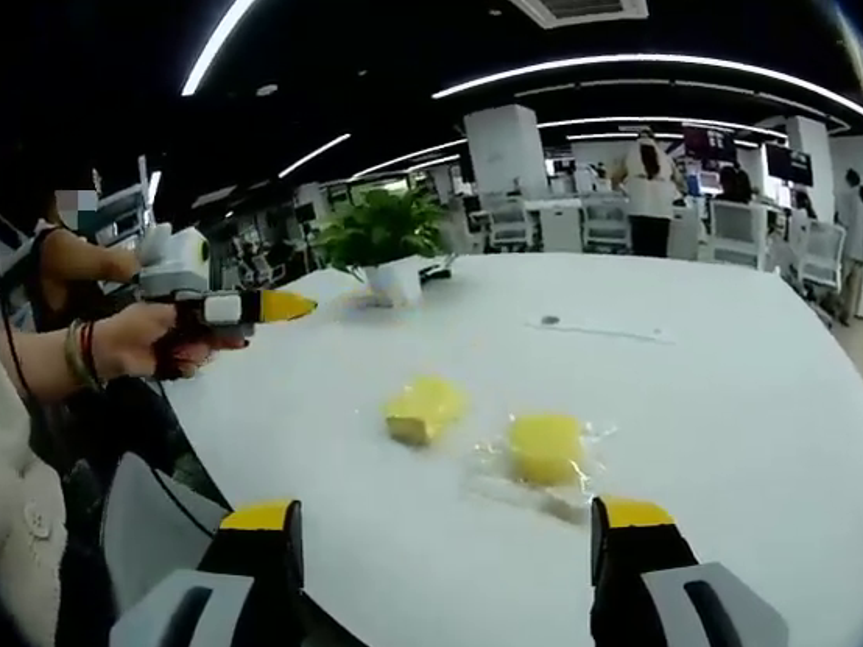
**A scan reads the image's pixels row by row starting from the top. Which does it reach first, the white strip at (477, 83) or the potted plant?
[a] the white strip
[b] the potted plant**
a

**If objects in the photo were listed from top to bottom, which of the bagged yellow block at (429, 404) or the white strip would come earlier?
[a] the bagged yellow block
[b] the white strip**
b

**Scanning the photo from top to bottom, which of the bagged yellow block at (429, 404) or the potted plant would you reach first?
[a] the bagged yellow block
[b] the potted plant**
b

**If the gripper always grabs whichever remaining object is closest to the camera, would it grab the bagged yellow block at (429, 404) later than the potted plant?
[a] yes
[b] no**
b

